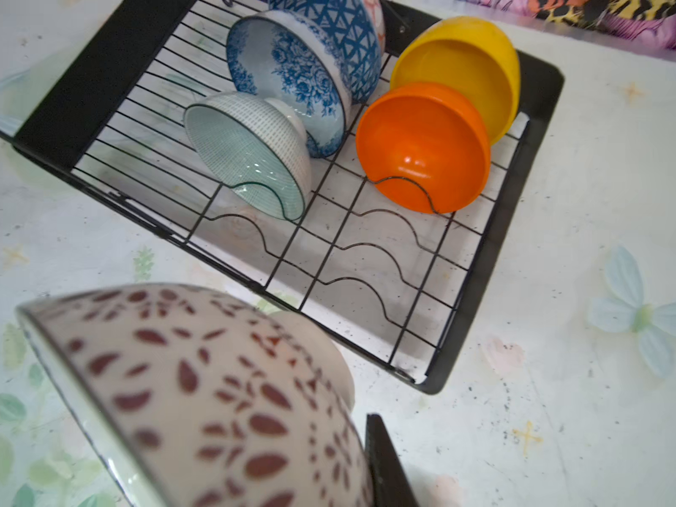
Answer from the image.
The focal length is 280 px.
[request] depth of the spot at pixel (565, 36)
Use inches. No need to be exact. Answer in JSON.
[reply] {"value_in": 14}
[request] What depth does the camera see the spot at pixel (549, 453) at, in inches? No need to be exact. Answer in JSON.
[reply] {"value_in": 9}
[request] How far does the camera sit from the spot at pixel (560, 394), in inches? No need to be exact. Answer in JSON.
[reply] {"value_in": 10}
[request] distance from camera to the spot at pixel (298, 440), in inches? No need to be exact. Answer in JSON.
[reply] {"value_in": 2}
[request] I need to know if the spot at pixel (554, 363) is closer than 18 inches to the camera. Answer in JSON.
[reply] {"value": true}
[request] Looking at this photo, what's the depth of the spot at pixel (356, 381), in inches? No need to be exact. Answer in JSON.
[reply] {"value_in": 10}
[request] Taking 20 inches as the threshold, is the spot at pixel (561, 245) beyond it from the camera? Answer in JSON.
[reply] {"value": false}
